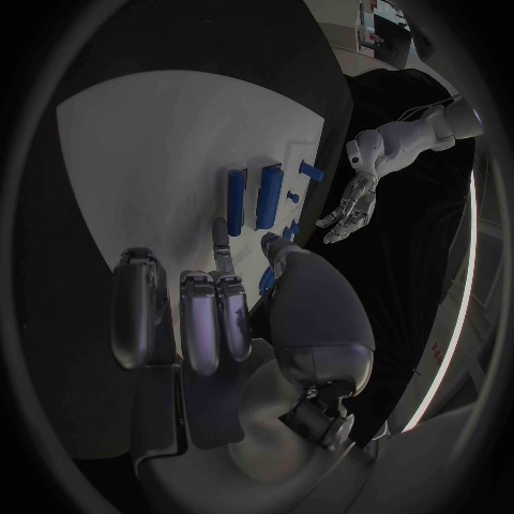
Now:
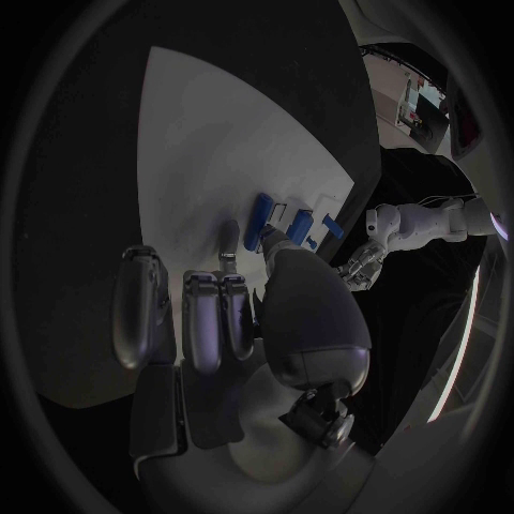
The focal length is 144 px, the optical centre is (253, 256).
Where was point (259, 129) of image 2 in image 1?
[187, 105]
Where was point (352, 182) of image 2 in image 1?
[322, 119]
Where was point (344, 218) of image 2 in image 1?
[324, 160]
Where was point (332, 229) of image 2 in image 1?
[313, 176]
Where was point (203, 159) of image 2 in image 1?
[137, 168]
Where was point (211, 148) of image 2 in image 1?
[141, 153]
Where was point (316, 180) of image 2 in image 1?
[277, 130]
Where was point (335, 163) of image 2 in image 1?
[295, 104]
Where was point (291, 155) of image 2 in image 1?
[237, 115]
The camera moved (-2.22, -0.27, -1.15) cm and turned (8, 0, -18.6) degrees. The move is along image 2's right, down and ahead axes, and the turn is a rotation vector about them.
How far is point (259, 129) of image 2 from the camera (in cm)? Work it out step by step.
Match in image 1: (187, 105)
Lens distortion: too large to triangulate
Depth ~ 9.3 cm
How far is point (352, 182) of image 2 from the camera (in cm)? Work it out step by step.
Match in image 1: (322, 119)
Lens distortion: too large to triangulate
Depth ~ 27.5 cm
